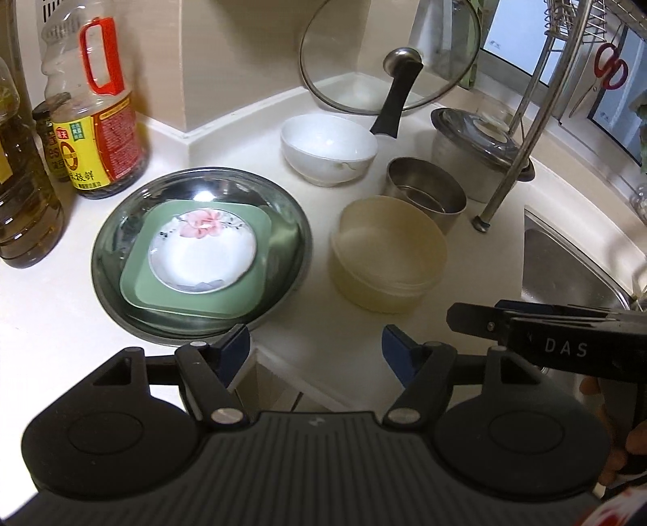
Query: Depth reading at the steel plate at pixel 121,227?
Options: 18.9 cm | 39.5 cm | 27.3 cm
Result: 27.3 cm
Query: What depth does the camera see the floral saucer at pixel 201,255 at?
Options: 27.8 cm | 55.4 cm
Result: 27.8 cm
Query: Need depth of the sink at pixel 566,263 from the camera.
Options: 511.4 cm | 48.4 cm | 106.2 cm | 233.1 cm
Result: 48.4 cm
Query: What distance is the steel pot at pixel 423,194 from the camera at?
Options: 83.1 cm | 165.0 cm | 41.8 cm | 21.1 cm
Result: 41.8 cm
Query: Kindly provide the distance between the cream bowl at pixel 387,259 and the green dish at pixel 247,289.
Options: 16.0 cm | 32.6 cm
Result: 16.0 cm
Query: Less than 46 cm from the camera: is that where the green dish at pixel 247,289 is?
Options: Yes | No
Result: Yes
